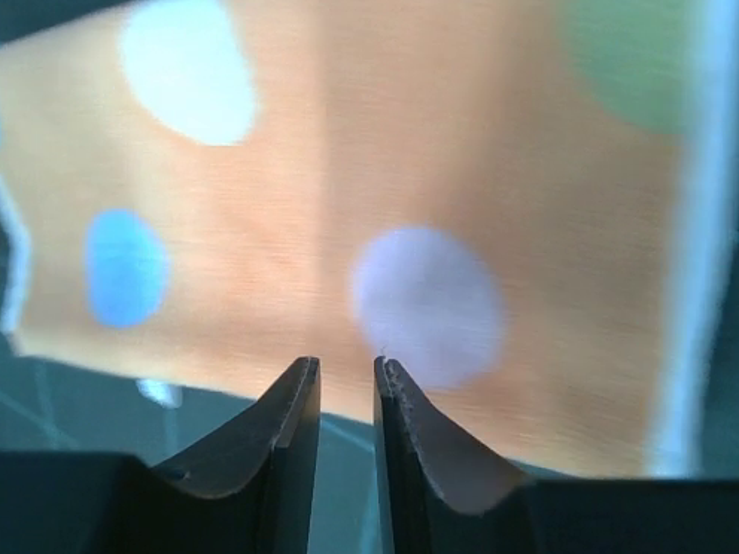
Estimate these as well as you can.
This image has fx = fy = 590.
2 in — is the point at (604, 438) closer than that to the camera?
no
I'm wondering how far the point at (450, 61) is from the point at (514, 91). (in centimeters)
1.6 cm
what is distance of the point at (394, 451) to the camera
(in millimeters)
94 mm
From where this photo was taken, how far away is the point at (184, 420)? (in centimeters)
26.4 cm
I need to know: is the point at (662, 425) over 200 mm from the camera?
no
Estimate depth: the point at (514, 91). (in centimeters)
13.0 cm
